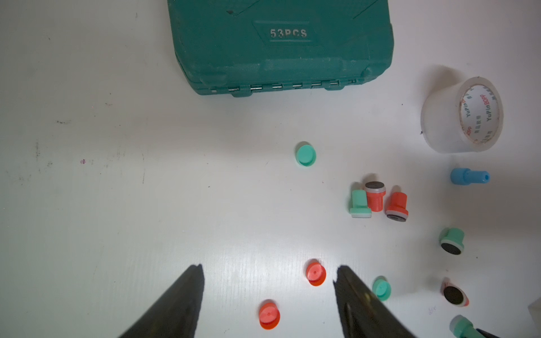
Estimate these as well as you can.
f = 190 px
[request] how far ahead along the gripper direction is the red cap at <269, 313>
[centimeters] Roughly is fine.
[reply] 7 cm
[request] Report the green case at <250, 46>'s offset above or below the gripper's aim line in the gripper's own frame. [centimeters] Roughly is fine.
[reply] up 10 cm
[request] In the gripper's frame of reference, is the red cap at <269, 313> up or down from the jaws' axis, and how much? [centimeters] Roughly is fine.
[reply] down 17 cm
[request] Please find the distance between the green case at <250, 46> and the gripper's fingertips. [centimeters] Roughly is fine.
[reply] 19 cm
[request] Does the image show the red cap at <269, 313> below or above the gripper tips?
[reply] below
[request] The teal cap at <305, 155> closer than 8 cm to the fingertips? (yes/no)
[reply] no
